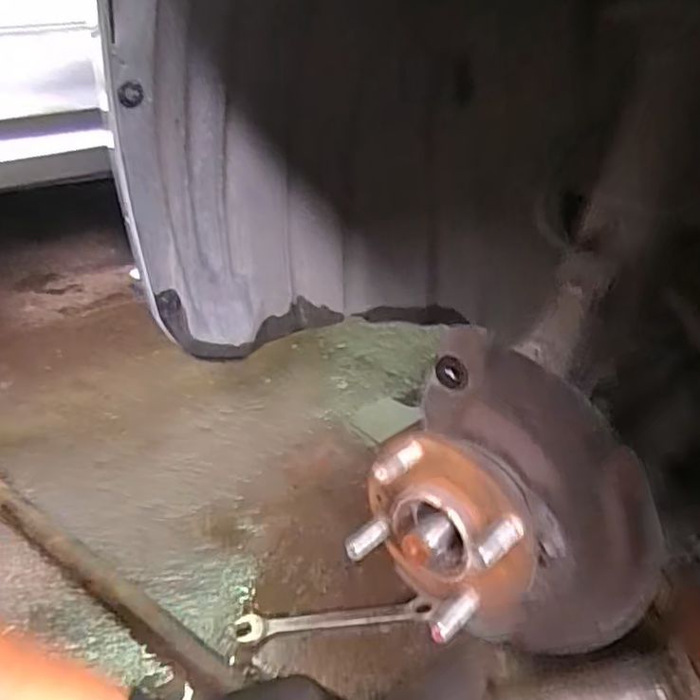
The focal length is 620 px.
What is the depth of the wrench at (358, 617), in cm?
71.1
